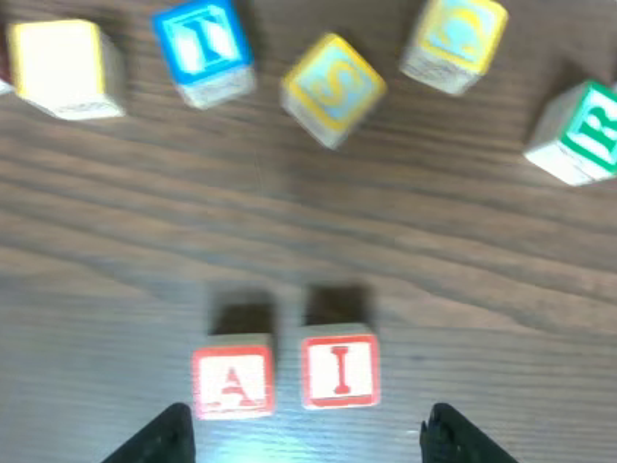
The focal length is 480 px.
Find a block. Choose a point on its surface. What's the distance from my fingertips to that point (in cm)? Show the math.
Where the fingertips would meet: pixel (299, 431), depth ≈ 9.5 cm
Block: pixel (332, 86), depth ≈ 19.0 cm
Ahead = object depth − fingertip depth = 19.0 − 9.5 = 9.5 cm
Right of the fingertips ≈ 1.2 cm
Down from the fingertips ≈ -10.4 cm
Straight-line distance = √(ahead² + right² + down²) = √(9.5² + 1.2² + (-10.4)²) = 14.1 cm
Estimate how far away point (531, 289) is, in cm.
22.7
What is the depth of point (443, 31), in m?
0.191
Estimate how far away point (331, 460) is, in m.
0.226
